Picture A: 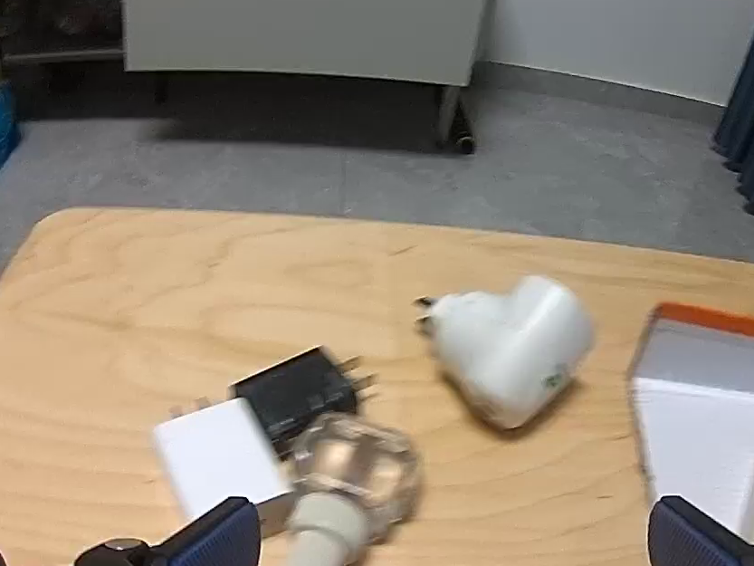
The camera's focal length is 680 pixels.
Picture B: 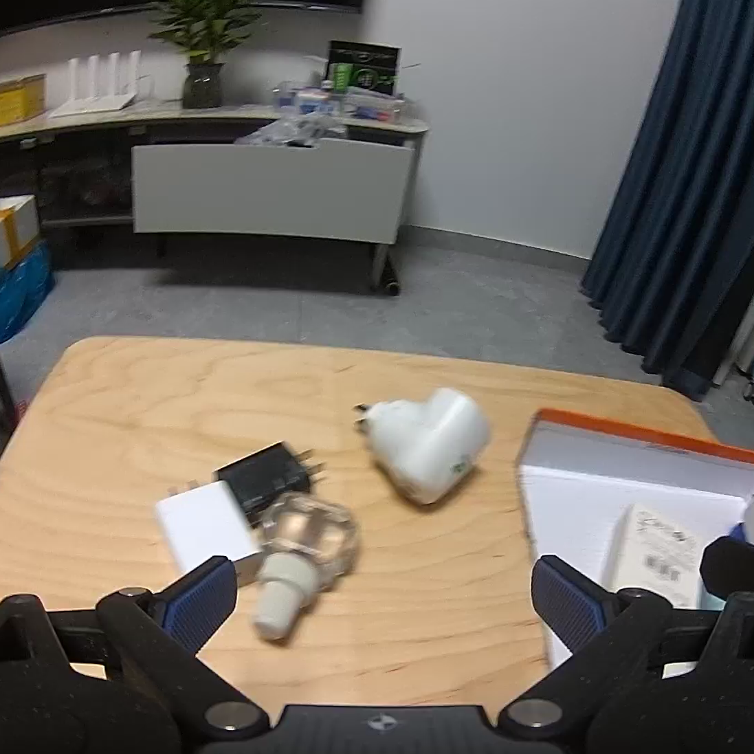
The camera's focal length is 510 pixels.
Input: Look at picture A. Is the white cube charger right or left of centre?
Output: left
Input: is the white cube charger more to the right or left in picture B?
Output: left
